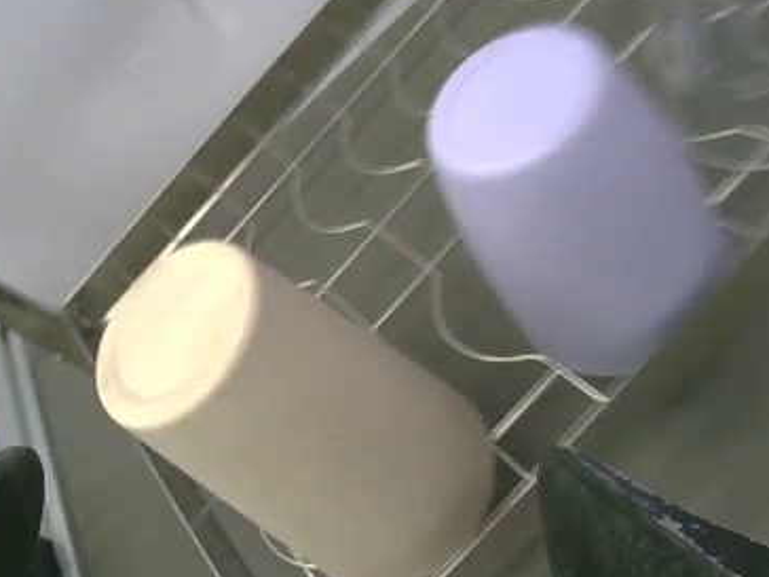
- A lid slides in horizontally and hides the lavender tumbler at (575,191) only after hiding the beige tumbler at (256,387). From which side of the image does it enter: right or left?
(a) left (b) right
- a
- If this image is rotated 90 degrees clockwise, would the lavender tumbler at (575,191) end up above or below the gripper?
(a) above (b) below
- b
